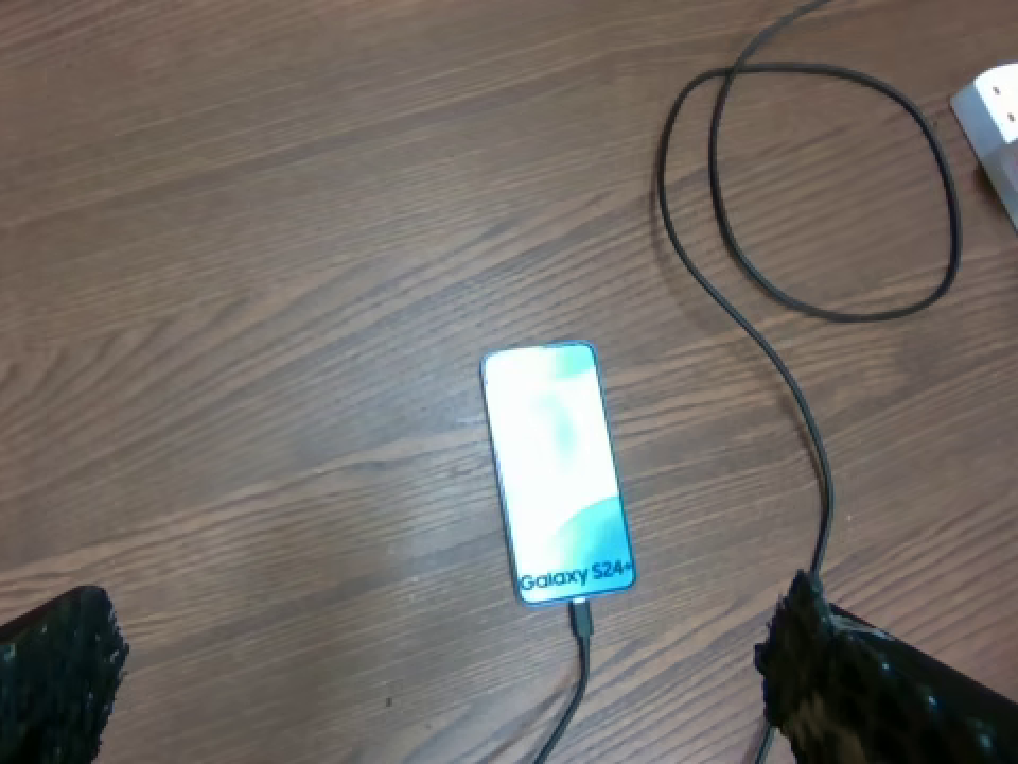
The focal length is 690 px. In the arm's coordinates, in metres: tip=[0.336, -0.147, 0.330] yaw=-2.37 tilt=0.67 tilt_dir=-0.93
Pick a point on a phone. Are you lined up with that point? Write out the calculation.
Phone: pixel (569, 540)
Spot straight below the gripper: (397, 551)
Offset right in the picture ~ 0.106 m
Offset up in the picture ~ 0.007 m
Picture right, in the arm's axes = (cos(yaw), sin(yaw)) = (cos(-2.37), sin(-2.37)) = (-0.717, -0.697)
Picture up, in the arm's axes = (-sin(yaw), cos(yaw)) = (0.697, -0.717)
Move = offset right * picture right + offset up * picture up = 0.106 * (-0.717, -0.697) + 0.007 * (0.697, -0.717) = (-0.071, -0.079) m
Target = tip + move = (0.336, -0.147) + (-0.071, -0.079) = (0.265, -0.226) m
Length of the move = sqrt((-0.071)**2 + (-0.079)**2) = 0.106 m
Lined up (within 0.02 m)? 0.106 >= 0.02, so no
